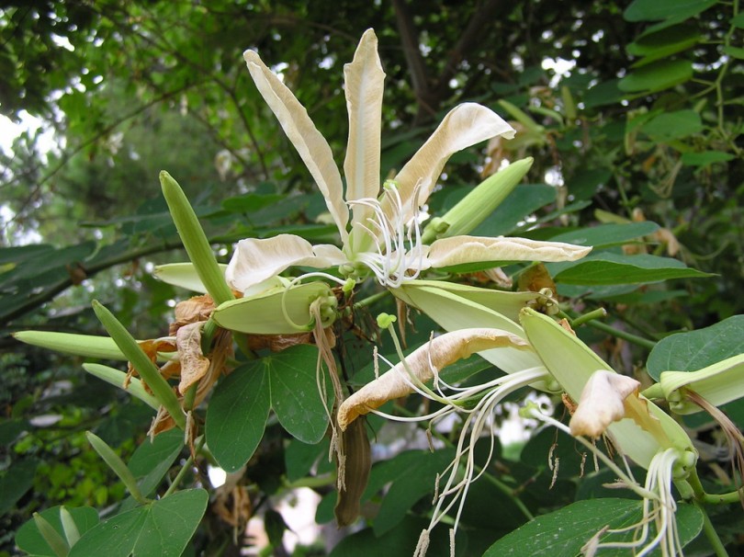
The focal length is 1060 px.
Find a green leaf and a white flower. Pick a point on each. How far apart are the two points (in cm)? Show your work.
Green leaf: pixel (621, 270), depth ~ 34.6 cm
White flower: pixel (364, 195), depth ~ 33.6 cm
Offset in the image plane ~ 8.7 cm
Depth offset = 34.6 - 33.6 = 1.0 cm
Total distance = sqrt(offset in the image plane**2 + depth offset**2) = sqrt(8.7**2 + 1.0**2) = 8.8 cm
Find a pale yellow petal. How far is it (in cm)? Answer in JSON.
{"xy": [364, 123], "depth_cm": 32.4}
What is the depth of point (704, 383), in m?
0.267
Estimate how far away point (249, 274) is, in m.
0.303
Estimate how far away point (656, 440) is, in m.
0.268
